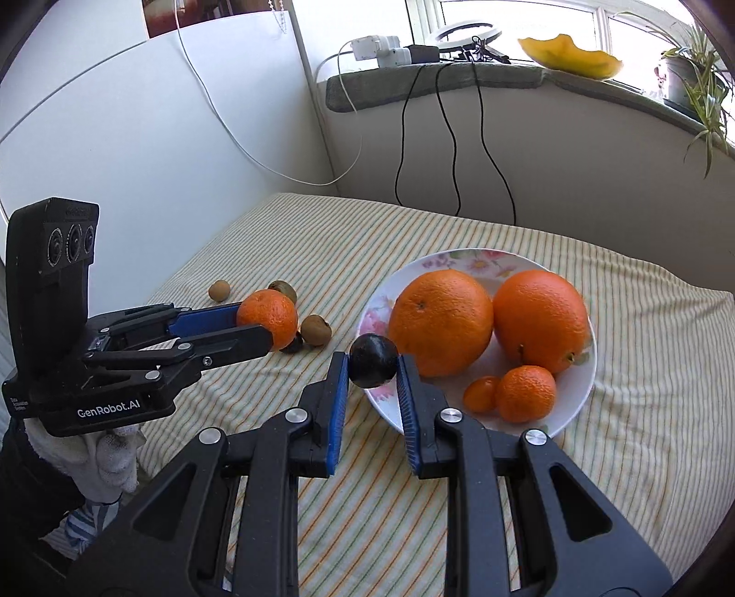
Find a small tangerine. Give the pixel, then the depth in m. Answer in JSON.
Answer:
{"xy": [525, 393], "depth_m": 0.130}

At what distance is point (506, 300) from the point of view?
16.7cm

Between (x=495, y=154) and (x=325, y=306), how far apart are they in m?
0.367

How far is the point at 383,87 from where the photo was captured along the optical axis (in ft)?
1.363

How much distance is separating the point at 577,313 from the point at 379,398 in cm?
13.4

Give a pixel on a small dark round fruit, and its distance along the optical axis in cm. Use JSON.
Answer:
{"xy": [373, 361], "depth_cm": 11.4}

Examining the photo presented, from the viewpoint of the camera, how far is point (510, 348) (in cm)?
16.3

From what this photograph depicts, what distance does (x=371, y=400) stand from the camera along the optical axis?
0.164m

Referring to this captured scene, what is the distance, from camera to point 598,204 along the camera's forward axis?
0.338 m

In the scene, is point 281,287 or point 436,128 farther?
point 436,128

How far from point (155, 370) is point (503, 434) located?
0.131 m

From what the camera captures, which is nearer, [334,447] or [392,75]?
[334,447]

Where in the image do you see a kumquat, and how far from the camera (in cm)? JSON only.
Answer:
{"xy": [481, 394], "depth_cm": 16.1}

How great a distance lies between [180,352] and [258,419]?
11.9cm

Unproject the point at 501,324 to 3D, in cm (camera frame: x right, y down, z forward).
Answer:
(8.5, 2.1, 16.7)

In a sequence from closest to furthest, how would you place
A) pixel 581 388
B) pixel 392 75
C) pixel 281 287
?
pixel 581 388 → pixel 281 287 → pixel 392 75

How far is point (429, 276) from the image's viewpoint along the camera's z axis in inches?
7.26

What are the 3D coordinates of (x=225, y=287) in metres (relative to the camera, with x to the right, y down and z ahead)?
(-0.175, -0.004, 0.312)

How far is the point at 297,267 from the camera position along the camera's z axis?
0.333 metres

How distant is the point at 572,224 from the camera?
1.294ft
